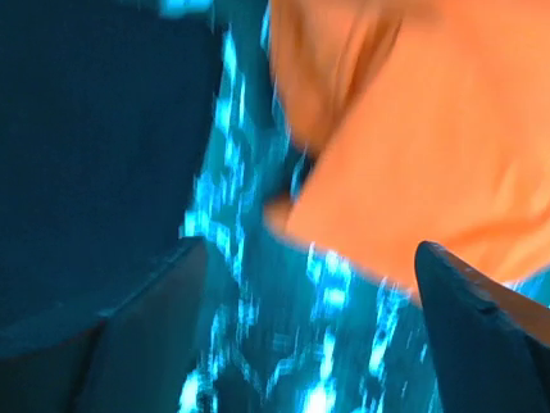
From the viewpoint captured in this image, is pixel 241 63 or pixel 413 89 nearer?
pixel 413 89

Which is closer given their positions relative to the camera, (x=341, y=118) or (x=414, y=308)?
(x=341, y=118)

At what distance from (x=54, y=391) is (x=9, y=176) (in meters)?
0.223

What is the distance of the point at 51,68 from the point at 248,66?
95 mm

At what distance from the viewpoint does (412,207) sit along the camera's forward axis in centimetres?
25.6

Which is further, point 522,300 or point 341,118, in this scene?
point 341,118

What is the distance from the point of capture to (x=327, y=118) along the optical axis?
0.242 metres

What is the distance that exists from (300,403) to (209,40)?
0.773ft

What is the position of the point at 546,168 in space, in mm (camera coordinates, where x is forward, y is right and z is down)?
(264, 151, -21)

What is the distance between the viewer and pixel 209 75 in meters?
0.258

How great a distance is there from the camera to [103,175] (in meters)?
0.264

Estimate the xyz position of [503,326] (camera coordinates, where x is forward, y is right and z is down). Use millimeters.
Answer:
(83, 39, 21)

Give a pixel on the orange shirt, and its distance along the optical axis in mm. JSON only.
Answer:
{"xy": [521, 108], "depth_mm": 247}

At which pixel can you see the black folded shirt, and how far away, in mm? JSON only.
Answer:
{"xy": [35, 134], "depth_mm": 255}

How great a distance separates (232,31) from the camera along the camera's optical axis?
25.8cm

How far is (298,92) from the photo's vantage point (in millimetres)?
247

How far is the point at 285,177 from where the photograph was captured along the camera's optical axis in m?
0.284

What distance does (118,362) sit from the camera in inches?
3.43

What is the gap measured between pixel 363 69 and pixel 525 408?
0.181 m
